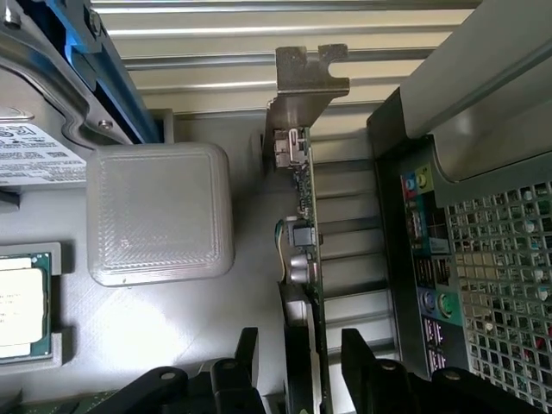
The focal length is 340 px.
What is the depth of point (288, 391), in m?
0.127
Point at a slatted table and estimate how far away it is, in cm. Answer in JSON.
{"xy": [260, 52], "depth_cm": 23.2}
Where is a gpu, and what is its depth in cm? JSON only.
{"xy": [308, 250], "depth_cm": 13.1}
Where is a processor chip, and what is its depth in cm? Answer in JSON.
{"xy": [21, 302], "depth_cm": 17.0}
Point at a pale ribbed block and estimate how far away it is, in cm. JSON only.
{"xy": [159, 211], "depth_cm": 6.5}
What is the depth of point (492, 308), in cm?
14.6
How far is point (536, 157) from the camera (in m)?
0.119
